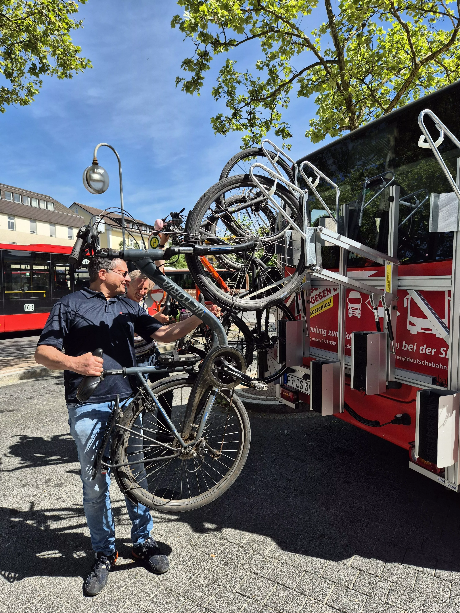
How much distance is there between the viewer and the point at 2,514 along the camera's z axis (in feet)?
9.80

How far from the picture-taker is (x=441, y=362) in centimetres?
257

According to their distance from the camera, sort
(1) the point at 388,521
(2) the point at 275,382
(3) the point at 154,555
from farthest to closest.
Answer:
1. (2) the point at 275,382
2. (1) the point at 388,521
3. (3) the point at 154,555

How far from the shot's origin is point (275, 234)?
3.70m

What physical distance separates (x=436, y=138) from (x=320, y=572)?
336 cm

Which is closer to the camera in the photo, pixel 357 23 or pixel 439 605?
pixel 439 605

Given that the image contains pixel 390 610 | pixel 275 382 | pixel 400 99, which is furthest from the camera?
pixel 400 99

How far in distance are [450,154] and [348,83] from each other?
6.54 metres

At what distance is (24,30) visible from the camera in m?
9.13

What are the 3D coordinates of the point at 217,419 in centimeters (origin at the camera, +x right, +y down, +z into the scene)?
(-10, 84, 278)

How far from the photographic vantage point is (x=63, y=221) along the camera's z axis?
5022 cm

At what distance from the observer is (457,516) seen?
2.88 metres

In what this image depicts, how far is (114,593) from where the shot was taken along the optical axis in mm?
2195

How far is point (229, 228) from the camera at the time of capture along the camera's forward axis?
3.34 meters

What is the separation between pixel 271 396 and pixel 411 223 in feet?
11.5

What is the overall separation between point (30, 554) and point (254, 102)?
923 centimetres

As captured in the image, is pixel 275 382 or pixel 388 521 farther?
pixel 275 382

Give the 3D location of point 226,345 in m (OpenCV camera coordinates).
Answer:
(-0.02, 0.24, 2.32)

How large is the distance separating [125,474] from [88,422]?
15.4 inches

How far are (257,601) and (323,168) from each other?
12.6 feet

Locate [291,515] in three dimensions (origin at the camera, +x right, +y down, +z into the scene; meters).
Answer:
(0.48, 1.64, 2.93)

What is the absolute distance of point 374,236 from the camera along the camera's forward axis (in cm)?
339

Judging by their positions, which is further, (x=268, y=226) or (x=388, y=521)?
(x=268, y=226)
